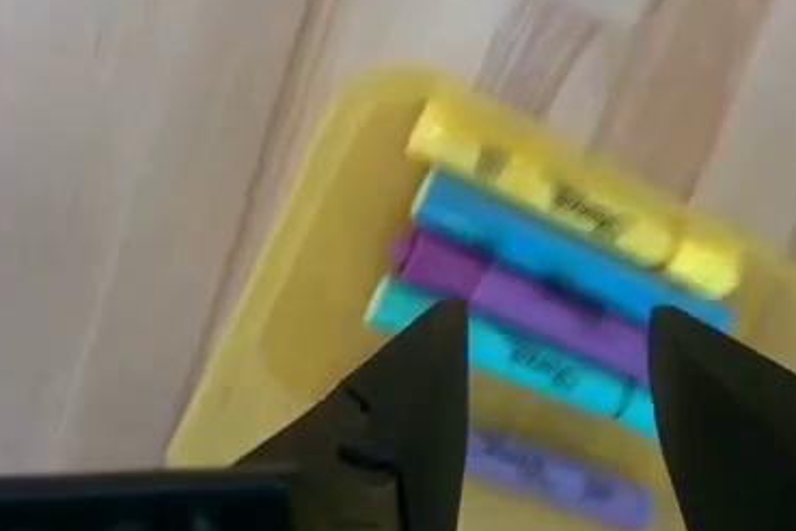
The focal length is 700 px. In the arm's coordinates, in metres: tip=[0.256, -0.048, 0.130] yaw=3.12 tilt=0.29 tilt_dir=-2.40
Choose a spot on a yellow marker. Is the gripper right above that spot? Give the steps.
Yellow marker: pixel (572, 195)
Going straight down, the gripper lands at: (463, 222)
Gap right in the picture: about 0.035 m
Gap up in the picture: about 0.007 m
Picture right, in the arm's axes = (cos(yaw), sin(yaw)) = (cos(3.12), sin(3.12)) = (-1.000, 0.022)
Picture up, in the arm's axes = (-sin(yaw), cos(yaw)) = (-0.022, -1.000)
Move = gap right * picture right + gap up * picture up = 0.035 * (-1.000, 0.022) + 0.007 * (-0.022, -1.000) = (-0.035, -0.006) m
Goal = tip + move = (0.256, -0.048) + (-0.035, -0.006) = (0.221, -0.054) m
Length of the move = sqrt((-0.035)^2 + (-0.006)^2) = 0.036 m
Lined up (within 0.02 m)? 0.036 >= 0.02, so no
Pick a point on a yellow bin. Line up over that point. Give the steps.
Yellow bin: pixel (294, 342)
Going straight down, the gripper lands at: (463, 222)
Gap right in the picture: about -0.054 m
Gap up in the picture: about -0.041 m
Picture right, in the arm's axes = (cos(yaw), sin(yaw)) = (cos(3.12), sin(3.12)) = (-1.000, 0.022)
Picture up, in the arm's axes = (-sin(yaw), cos(yaw)) = (-0.022, -1.000)
Move = gap right * picture right + gap up * picture up = -0.054 * (-1.000, 0.022) + (-0.041) * (-0.022, -1.000) = (0.055, 0.040) m
Goal = tip + move = (0.256, -0.048) + (0.055, 0.040) = (0.311, -0.008) m
Length of the move = sqrt(0.055^2 + 0.040^2) = 0.068 m
Lined up before the move (within 0.02 m)? 0.068 >= 0.02, so no
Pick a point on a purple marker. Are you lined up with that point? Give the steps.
Purple marker: pixel (514, 465)
Going straight down, the gripper lands at: (463, 222)
Gap right in the picture: about 0.017 m
Gap up in the picture: about -0.085 m
Picture right, in the arm's axes = (cos(yaw), sin(yaw)) = (cos(3.12), sin(3.12)) = (-1.000, 0.022)
Picture up, in the arm's axes = (-sin(yaw), cos(yaw)) = (-0.022, -1.000)
Move = gap right * picture right + gap up * picture up = 0.017 * (-1.000, 0.022) + (-0.085) * (-0.022, -1.000) = (-0.015, 0.085) m
Goal = tip + move = (0.256, -0.048) + (-0.015, 0.085) = (0.241, 0.037) m
Length of the move = sqrt((-0.015)^2 + 0.085^2) = 0.086 m
Lined up (within 0.02 m)? 0.086 >= 0.02, so no
